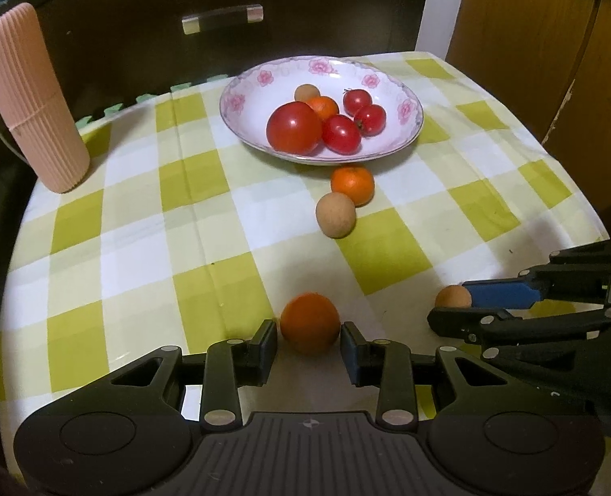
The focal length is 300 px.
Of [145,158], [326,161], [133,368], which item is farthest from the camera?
[145,158]

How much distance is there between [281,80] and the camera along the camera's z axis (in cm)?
28.1

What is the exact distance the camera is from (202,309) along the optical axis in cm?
16.9

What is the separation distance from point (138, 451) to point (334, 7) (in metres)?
0.414

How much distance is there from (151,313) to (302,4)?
352 millimetres

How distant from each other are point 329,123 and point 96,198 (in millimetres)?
205

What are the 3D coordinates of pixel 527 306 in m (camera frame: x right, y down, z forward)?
(0.122, 0.031, 0.131)

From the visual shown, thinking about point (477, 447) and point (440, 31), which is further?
point (440, 31)

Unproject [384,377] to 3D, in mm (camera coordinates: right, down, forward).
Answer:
(22, 36, 77)

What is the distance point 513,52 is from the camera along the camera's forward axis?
0.517 meters

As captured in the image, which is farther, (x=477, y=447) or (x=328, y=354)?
(x=328, y=354)

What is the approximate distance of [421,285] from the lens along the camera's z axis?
184 mm

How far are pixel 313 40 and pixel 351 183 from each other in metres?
0.244

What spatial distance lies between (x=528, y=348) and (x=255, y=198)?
0.626 ft

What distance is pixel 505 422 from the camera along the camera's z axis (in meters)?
0.048

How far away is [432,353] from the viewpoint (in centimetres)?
16.0

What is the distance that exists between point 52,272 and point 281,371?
190 mm

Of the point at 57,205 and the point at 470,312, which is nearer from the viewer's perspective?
the point at 470,312

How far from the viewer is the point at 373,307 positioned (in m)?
0.175

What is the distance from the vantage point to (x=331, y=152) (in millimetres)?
233

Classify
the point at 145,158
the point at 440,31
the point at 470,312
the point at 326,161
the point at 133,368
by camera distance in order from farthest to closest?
1. the point at 440,31
2. the point at 145,158
3. the point at 326,161
4. the point at 470,312
5. the point at 133,368

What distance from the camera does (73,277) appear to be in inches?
6.74

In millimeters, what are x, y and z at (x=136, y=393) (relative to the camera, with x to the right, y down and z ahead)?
(-43, 37, 62)
